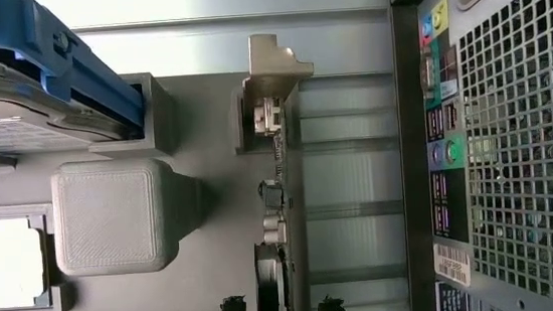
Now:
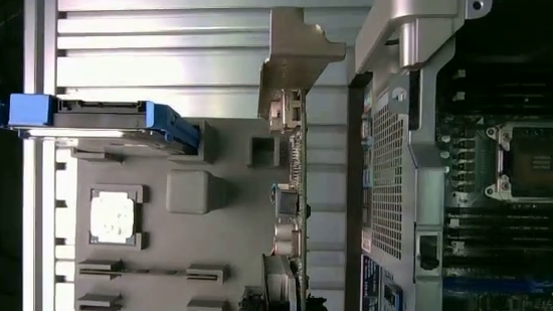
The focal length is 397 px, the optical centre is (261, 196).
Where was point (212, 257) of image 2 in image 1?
[193, 309]
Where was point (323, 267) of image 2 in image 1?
[370, 305]
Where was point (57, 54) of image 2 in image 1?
out of view
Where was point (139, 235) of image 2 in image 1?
[56, 288]
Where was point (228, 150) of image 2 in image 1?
[199, 129]
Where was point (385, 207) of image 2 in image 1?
[532, 205]
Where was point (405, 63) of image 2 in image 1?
out of view
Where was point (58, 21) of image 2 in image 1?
out of view
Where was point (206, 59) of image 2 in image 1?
out of view
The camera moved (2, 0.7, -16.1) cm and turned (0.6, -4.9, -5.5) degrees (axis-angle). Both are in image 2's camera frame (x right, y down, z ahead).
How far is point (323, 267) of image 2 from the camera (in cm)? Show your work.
In image 1: (370, 305)
Lens distortion: small
Without the rotation = (370, 305) rotated by (-0.6, 4.9, 5.5) degrees = (396, 324)
Shift in x = 396 - 323 = 73 px
Pixels from centre = 396 - 261 = 135 px
Depth = (focal length · move right - pixels from centre · move ahead) / shift = (397 · 2 - 135 · (-16.1)) / 73 = (794 - (-2173.5)) / 73 = 2967.5 / 73 = 40.7 cm
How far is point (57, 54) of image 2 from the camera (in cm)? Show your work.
In image 1: out of view, so can't triangulate
Depth ≈ 41.8 cm
